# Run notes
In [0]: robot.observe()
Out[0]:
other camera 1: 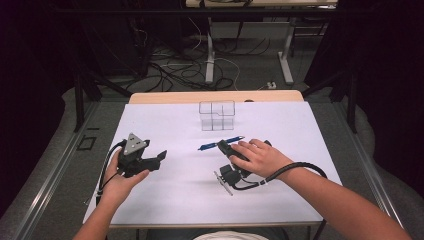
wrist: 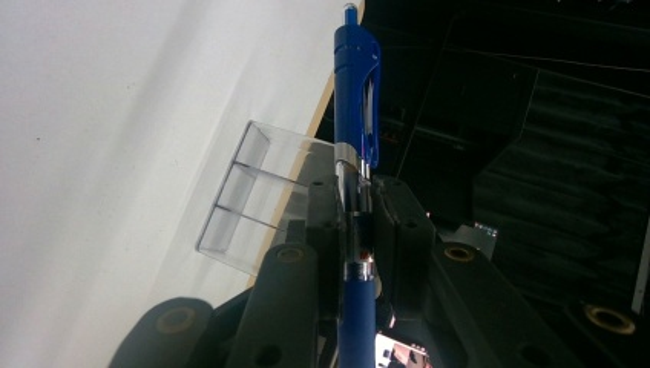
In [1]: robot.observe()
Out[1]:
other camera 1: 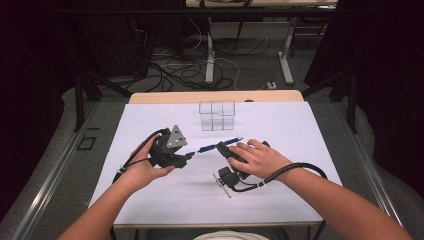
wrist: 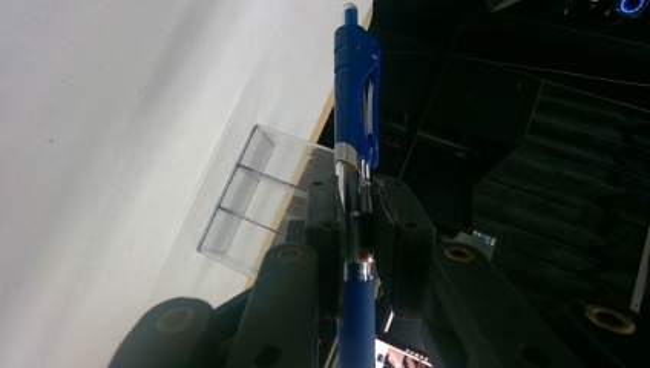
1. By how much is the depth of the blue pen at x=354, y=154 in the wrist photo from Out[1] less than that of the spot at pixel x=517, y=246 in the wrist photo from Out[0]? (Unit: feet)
8ft.
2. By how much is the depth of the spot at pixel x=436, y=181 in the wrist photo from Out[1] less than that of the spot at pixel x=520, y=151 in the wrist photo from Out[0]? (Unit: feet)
1ft.
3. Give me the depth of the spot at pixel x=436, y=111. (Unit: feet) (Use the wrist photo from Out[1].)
6ft.
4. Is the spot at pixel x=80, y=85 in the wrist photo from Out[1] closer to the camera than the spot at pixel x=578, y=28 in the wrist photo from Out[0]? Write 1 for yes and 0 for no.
1
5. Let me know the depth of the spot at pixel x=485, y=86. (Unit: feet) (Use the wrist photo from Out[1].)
6ft.
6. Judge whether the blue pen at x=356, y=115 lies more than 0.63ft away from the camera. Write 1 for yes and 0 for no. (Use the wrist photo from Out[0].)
0
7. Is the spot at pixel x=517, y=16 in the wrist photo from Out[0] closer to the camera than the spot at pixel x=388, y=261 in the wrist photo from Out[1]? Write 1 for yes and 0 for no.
0
